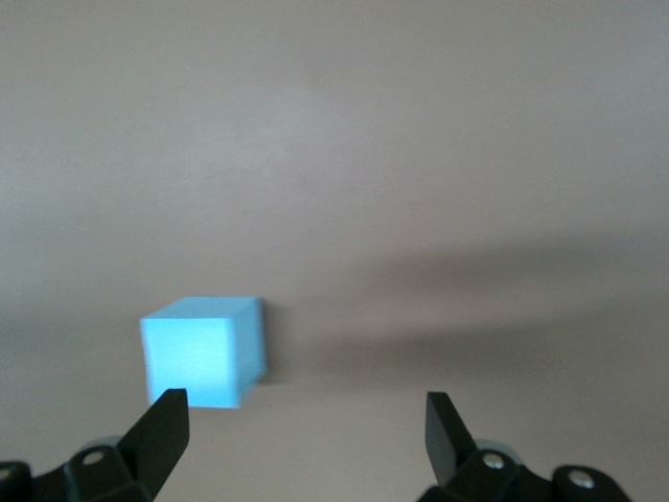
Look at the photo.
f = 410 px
Operator: find the forward offset of the blue block from the fingertips along the tool axis
Roughly is fine. Don't use digits.
Robot: Three inches
Operator: Lateral offset direction of the blue block relative to the TCP: left or right?
Robot: Left
